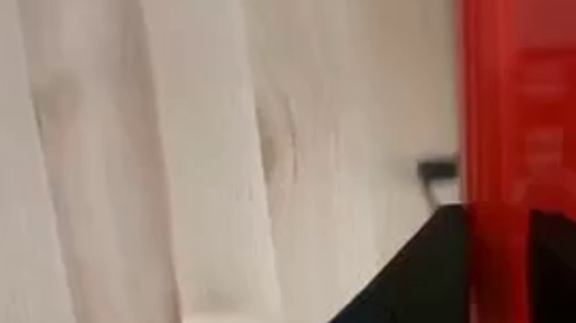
**Depth reading at the spot at (13, 22), in mm? Leave out the unit.**
316

**Depth reading at the spot at (155, 176), in mm? Leave out the unit.**
327

**Depth reading at the spot at (153, 24), in mm? Leave out the unit.**
311

**Depth reading at the spot at (236, 18), in mm? Leave out the unit.**
307

**Depth reading at the spot at (268, 73), in mm? Leave out the unit.**
312

